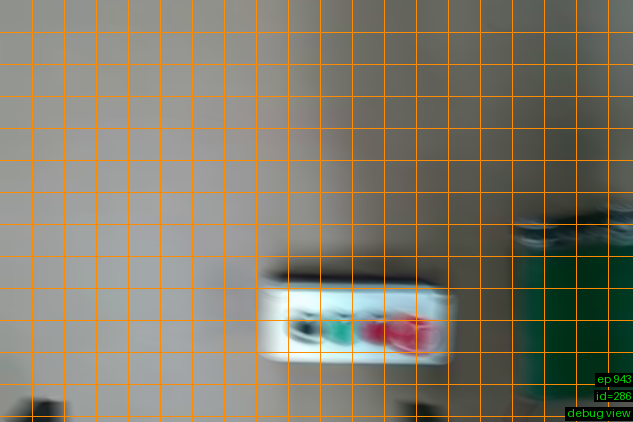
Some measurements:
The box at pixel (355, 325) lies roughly 16 inches from the fingertips.
